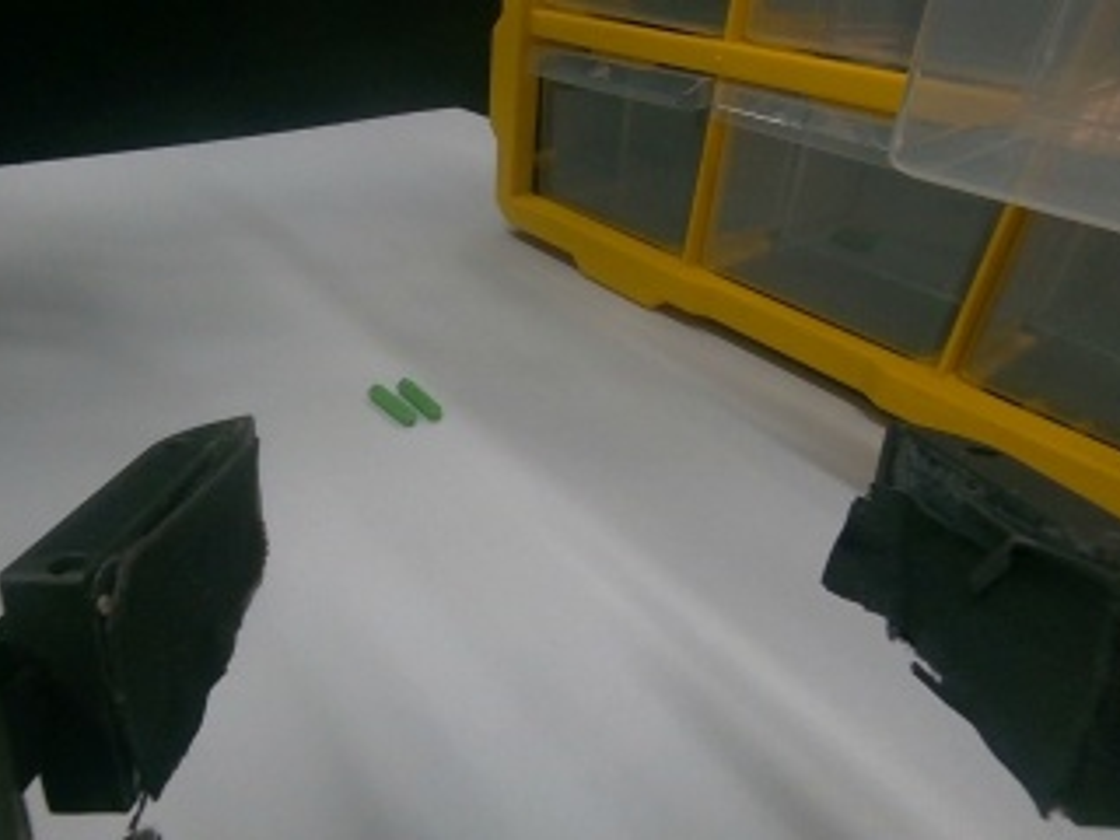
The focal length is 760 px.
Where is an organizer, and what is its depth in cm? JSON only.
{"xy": [694, 138], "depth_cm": 33.2}
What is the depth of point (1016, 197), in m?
0.156
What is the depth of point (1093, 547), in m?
0.068
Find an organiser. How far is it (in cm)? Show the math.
Position in the image: (838, 236)
Edges: (723, 163), (974, 270)
Apparent size = √((974 − 723)² + (270 − 163)²) = 273 px
Real size ≈ 10.8 cm
Depth = focal length × real size ÷ apparent size = 760 × 10.8 ÷ 273 = 30.1 cm
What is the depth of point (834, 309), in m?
0.307
